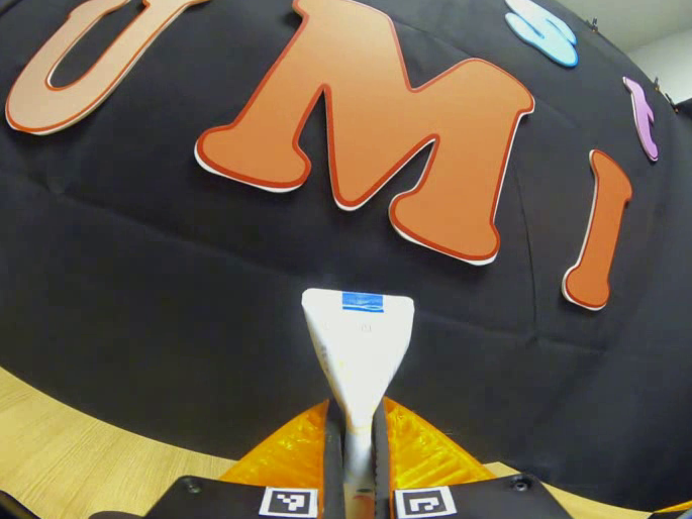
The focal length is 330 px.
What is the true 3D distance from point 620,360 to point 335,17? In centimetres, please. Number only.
88.2
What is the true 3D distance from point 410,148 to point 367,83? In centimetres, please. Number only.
10.5
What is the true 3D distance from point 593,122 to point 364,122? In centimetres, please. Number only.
47.2
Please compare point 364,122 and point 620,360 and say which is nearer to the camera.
point 364,122
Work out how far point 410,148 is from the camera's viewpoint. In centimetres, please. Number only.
34.2
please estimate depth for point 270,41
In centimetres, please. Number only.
29.6
